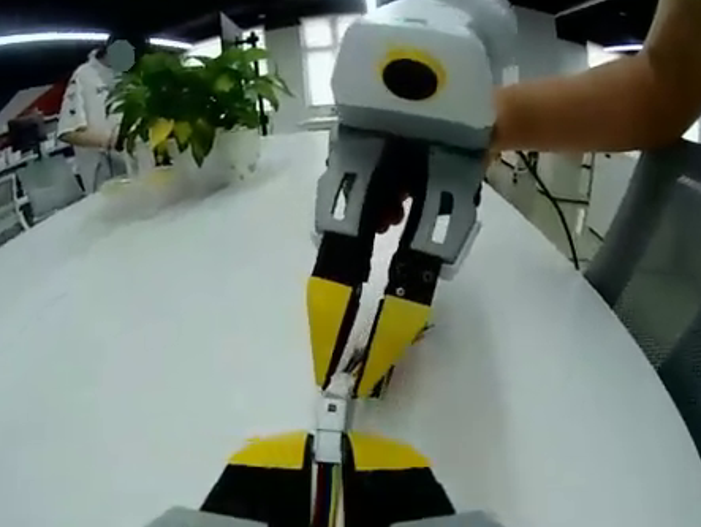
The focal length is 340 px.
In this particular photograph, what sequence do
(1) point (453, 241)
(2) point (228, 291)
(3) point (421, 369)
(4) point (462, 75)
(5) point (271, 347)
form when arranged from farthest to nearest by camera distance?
(2) point (228, 291)
(5) point (271, 347)
(3) point (421, 369)
(1) point (453, 241)
(4) point (462, 75)

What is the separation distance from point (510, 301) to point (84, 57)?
5491 millimetres

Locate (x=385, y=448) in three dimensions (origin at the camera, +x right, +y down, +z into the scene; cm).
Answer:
(1.1, 5.6, 9.1)

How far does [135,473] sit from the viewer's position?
0.397ft

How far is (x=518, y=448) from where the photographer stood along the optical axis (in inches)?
5.27

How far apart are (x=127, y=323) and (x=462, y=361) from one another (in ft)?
0.887

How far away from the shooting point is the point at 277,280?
29.8cm

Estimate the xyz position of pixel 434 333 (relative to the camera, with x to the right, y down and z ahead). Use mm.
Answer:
(58, 48, 222)

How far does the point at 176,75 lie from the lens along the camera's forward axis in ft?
1.564

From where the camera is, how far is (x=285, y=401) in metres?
0.175

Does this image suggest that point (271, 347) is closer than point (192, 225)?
Yes

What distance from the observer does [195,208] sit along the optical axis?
1.782 feet

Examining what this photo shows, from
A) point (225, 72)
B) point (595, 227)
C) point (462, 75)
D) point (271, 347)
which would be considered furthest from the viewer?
point (595, 227)

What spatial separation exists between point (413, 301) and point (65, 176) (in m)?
2.915

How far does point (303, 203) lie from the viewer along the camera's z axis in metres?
0.505

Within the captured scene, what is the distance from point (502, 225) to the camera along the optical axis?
0.396m

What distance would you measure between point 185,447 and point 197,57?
664mm

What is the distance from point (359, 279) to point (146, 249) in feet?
1.203

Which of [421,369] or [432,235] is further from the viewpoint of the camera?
[421,369]

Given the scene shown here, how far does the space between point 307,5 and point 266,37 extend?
791 mm

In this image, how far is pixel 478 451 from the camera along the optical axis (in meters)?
0.137

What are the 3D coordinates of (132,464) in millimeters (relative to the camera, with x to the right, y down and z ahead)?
(-116, 107, 126)
